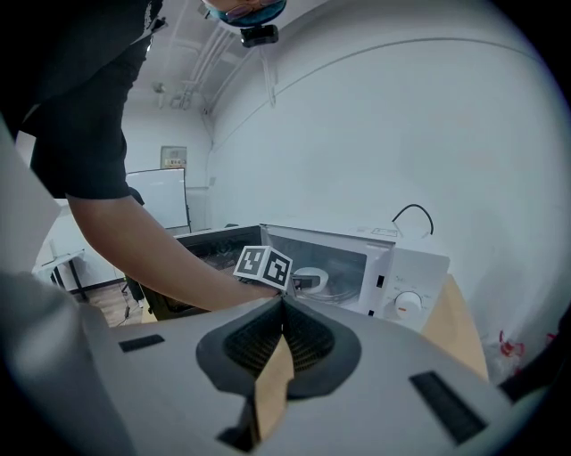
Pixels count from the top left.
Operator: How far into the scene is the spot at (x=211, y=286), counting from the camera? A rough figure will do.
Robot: 17 cm
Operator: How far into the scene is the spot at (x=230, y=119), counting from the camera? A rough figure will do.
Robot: 150 cm
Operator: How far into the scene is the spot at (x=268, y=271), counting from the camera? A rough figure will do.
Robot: 22 cm
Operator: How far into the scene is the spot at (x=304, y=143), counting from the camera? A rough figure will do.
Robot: 85 cm
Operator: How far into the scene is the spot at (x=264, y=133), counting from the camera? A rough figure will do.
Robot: 110 cm
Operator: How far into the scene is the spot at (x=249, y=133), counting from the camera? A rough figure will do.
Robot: 125 cm
